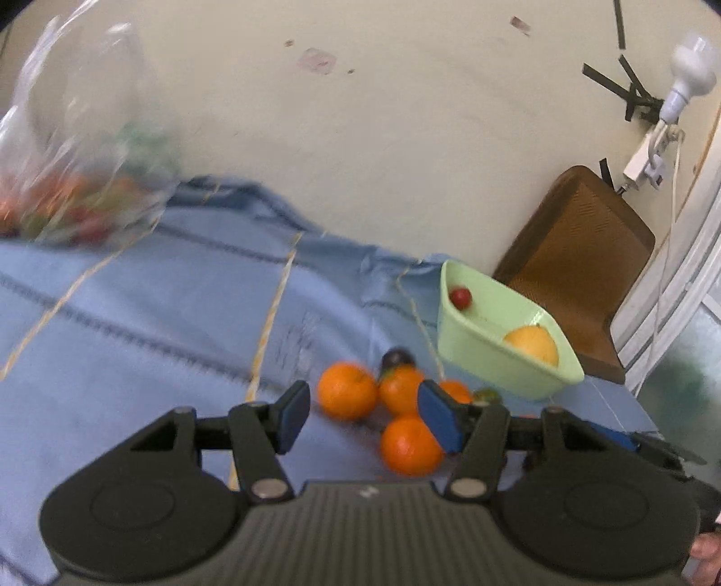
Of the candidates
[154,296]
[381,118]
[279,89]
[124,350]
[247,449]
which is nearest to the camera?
[247,449]

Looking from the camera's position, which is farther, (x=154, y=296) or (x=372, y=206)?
(x=372, y=206)

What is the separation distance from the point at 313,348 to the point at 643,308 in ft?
2.37

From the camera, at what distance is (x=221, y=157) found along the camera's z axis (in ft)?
1.10

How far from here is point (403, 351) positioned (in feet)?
0.82

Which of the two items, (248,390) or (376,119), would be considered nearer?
(248,390)

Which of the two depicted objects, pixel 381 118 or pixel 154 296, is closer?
pixel 154 296

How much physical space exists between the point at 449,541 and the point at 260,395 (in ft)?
0.54

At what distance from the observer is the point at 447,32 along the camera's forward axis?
279 mm

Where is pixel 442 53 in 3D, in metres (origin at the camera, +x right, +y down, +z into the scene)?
(0.084, -0.294, 0.296)

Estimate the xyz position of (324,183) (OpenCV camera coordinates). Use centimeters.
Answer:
(-5.3, -15.1, 38.0)

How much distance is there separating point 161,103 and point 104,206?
0.503ft

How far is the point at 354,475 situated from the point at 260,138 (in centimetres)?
34.8

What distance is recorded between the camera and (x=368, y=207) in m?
0.41

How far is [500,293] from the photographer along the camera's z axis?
0.42m

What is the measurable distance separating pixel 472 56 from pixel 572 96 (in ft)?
0.54

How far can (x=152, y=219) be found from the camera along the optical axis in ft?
0.92

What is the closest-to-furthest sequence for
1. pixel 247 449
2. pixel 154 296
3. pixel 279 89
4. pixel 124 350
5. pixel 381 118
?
1. pixel 247 449
2. pixel 124 350
3. pixel 154 296
4. pixel 279 89
5. pixel 381 118

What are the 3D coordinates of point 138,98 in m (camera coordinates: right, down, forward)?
(-0.206, -0.189, 0.203)

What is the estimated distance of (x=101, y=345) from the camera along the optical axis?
0.16 m

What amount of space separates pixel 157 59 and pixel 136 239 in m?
0.21

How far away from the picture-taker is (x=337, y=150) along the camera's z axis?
35.8cm

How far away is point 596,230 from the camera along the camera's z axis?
1.444 ft
